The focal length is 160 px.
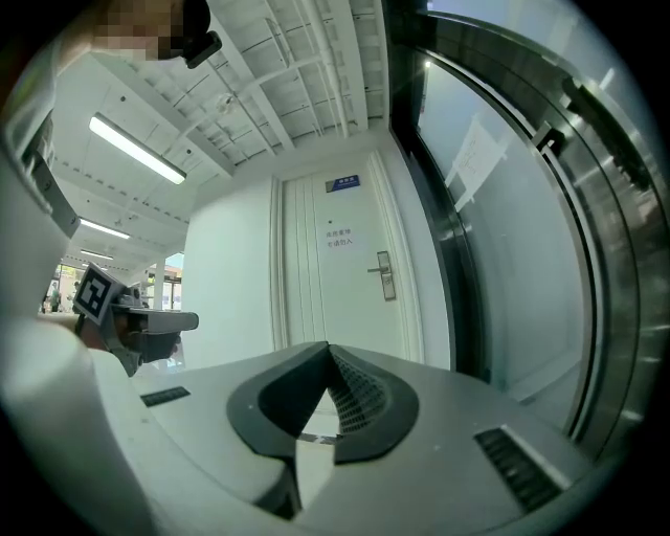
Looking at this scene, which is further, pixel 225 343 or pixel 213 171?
pixel 213 171

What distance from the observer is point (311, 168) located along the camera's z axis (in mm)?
1345

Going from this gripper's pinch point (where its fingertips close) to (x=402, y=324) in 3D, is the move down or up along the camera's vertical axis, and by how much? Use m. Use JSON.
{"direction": "down", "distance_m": 0.321}

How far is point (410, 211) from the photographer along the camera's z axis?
1.069 m

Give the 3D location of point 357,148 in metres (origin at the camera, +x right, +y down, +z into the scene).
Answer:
(0.221, -1.139, 1.301)

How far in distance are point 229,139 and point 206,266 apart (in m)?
1.514

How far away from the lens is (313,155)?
138.2cm

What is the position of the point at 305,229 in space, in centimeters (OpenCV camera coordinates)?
(-24.0, -29.9, 125.6)

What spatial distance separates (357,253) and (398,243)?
0.972 ft

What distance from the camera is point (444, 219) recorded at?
0.936 meters

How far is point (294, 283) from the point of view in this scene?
118.2 cm

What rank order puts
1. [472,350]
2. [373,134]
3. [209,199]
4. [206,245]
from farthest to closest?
1. [209,199]
2. [206,245]
3. [373,134]
4. [472,350]

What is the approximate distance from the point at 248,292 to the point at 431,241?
1.460m

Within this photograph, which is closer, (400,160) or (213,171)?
(400,160)

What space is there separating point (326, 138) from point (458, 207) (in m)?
1.450

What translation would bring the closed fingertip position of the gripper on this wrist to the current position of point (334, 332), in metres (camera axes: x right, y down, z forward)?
(0.007, 0.406, 0.941)

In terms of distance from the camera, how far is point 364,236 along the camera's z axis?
1144 millimetres

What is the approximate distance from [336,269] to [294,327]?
1.744ft

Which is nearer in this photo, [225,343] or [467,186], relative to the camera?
[467,186]

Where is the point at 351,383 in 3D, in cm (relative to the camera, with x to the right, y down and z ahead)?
(0.9, 6.7, 7.7)

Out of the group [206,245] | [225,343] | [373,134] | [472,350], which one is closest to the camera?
[472,350]

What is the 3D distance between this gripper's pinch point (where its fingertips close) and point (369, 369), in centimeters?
4.3

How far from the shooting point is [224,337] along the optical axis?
3.851 ft

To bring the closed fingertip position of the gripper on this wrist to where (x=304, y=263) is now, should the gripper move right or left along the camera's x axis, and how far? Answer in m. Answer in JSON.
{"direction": "left", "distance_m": 0.227}

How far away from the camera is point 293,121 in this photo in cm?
133.9

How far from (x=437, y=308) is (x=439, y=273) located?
0.754 feet

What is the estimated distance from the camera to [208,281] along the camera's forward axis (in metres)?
1.331
